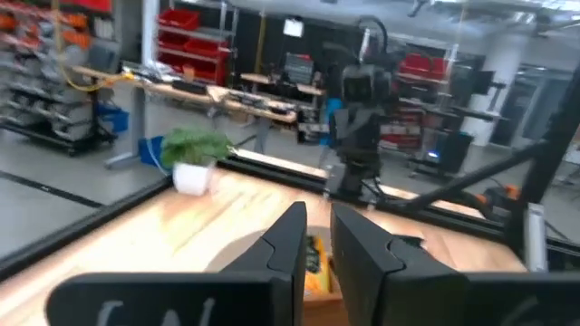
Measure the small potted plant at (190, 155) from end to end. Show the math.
Actual size ≈ 12.0 cm
Opposite edges: (174, 182), (206, 130)
Apparent size = √((206 - 174)² + (182 - 130)²) = 61 px
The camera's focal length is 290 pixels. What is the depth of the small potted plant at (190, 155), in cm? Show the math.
Depth = focal length · actual size / apparent size = 290 · 12.0 / 61 = 57.0 cm
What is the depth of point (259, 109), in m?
1.98
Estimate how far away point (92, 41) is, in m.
2.30
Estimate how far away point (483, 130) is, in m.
3.71
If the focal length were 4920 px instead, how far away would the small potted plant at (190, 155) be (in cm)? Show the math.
Depth = focal length · actual size / apparent size = 4920 · 12.0 / 61 = 967.9 cm
